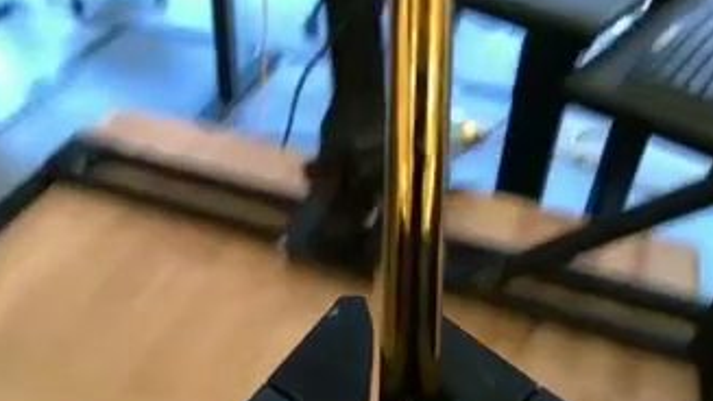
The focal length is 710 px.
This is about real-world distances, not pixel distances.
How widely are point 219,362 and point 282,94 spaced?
2133 mm

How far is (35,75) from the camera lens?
2.744 metres

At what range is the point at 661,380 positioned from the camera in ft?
2.140

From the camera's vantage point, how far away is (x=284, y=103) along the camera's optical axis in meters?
2.652

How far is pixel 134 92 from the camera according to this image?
2.688 m

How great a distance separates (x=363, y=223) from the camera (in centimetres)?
70.7

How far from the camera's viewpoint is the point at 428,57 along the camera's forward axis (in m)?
0.088

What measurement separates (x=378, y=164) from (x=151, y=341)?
269mm

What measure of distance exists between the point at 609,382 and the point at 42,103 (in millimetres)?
2461

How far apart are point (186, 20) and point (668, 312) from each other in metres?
2.890

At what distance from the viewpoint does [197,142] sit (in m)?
0.897

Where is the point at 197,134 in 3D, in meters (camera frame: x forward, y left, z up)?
(0.915, 0.210, 0.087)

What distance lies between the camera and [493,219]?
2.633 feet

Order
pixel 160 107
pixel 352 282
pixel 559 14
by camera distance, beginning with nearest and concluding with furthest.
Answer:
pixel 352 282, pixel 559 14, pixel 160 107

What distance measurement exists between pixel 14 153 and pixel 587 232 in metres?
2.202

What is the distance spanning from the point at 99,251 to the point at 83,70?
230.0 centimetres

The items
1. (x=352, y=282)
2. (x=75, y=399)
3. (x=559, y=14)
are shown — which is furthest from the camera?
(x=559, y=14)

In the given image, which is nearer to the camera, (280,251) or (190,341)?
(190,341)

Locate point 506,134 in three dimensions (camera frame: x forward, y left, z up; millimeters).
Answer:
(1027, -213, 95)

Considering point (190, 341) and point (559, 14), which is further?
point (559, 14)

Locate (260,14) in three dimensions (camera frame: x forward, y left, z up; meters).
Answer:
(2.980, 0.411, 0.789)

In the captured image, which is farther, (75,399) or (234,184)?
(234,184)

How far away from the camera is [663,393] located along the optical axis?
25.27 inches
